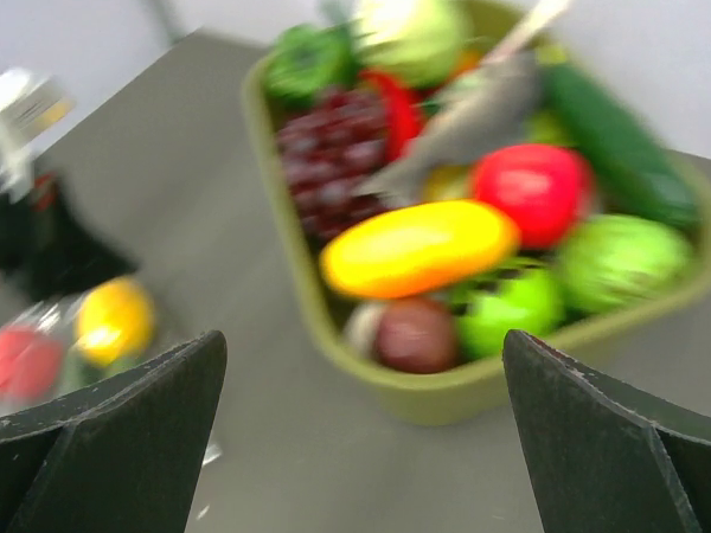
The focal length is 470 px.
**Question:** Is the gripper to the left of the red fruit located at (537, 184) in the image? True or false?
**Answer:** True.

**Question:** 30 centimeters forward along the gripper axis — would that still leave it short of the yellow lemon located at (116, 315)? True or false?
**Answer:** False.

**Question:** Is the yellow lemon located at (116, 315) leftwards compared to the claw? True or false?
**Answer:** True.

